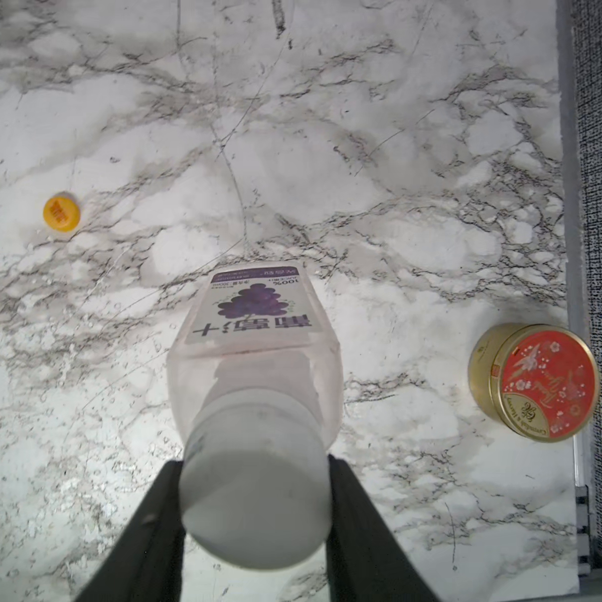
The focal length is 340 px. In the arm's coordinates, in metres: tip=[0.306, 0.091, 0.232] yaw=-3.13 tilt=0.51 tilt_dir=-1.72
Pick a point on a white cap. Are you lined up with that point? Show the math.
White cap: at (256, 500)
Where the gripper would land: (265, 484)
Offset right in the image ≈ -0.004 m
Offset up in the image ≈ 0.006 m, ignoring height (the point only appears below the landing spot because of the viewpoint)
Image right, in the arm's axes = (cos(yaw), sin(yaw)) = (cos(-3.13), sin(-3.13)) = (-1.000, -0.012)
Image up, in the arm's axes = (-sin(yaw), cos(yaw)) = (0.012, -1.000)
Move = offset right × image right + offset up × image up = -0.004 × (-1.000, -0.012) + 0.006 × (0.012, -1.000) = (0.004, -0.006) m
Goal = tip + move = (0.306, 0.091) + (0.004, -0.006) = (0.310, 0.085) m
Length of the move = √(0.004² + (-0.006)²) = 0.007 m
Lined up (within 0.02 m)? 0.007 < 0.02, so yes
